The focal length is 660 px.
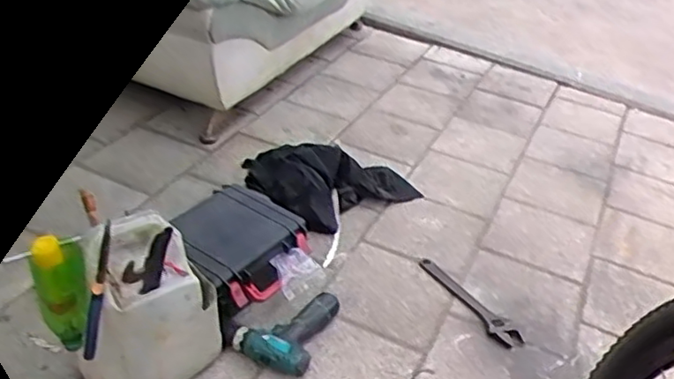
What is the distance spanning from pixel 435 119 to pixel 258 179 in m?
0.691

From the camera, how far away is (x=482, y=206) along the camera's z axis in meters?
1.654

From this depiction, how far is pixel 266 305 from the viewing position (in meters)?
1.221

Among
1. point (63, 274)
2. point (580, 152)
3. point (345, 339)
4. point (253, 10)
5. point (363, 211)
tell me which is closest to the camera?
point (63, 274)

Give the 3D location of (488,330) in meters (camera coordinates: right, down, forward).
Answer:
(0.299, 0.280, 1.295)

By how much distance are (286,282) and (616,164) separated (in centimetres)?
118.7

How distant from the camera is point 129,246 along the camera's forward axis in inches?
38.93

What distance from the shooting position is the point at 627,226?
169.2cm

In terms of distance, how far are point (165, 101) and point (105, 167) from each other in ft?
1.084

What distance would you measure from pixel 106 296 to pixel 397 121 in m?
1.190

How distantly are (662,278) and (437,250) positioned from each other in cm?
55.6

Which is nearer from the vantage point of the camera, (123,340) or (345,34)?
(123,340)

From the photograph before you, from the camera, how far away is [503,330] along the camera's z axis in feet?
4.267

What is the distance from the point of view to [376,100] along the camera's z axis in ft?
6.725

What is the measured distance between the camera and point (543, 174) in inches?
71.47

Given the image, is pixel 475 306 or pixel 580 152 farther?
pixel 580 152

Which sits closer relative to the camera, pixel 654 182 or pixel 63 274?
pixel 63 274

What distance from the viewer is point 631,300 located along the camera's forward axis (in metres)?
1.451

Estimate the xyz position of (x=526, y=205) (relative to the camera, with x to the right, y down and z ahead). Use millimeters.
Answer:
(487, 42, 1684)

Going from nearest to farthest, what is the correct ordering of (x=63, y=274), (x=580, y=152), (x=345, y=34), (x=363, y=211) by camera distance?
(x=63, y=274), (x=363, y=211), (x=580, y=152), (x=345, y=34)

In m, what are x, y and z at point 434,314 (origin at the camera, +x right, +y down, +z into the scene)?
(0.196, 0.251, 1.320)

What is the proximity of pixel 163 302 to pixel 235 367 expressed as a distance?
0.269m

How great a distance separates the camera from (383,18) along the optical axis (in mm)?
2275
